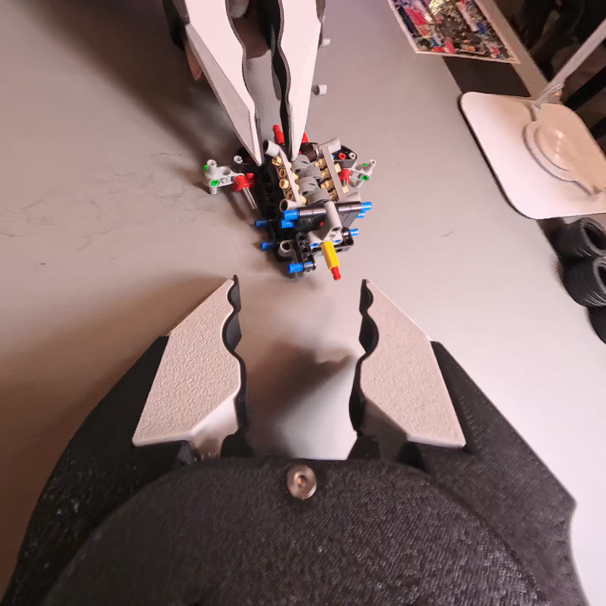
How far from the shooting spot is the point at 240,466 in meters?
0.05

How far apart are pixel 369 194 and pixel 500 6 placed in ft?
10.94

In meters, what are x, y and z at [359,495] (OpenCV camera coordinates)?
(0.010, 0.036, 0.048)

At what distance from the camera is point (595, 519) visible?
0.575 feet

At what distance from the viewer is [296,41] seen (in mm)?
131

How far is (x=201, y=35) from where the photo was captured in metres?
0.12

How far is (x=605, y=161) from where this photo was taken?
13.04 inches

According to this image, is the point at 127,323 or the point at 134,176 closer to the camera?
the point at 127,323

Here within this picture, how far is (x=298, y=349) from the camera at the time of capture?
15.5 centimetres

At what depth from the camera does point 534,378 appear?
19.8 cm

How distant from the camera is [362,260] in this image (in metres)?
0.19

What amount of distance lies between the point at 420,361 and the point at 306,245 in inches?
3.72

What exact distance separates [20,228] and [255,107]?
139mm

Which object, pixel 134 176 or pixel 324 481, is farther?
pixel 134 176

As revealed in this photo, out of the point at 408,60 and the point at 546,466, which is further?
the point at 408,60

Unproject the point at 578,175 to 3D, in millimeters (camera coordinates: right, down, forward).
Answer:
(321, -148, 296)

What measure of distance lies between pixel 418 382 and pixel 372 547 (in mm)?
43

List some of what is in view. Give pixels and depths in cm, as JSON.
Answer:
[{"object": "instruction booklet", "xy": [453, 29], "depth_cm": 33.8}]
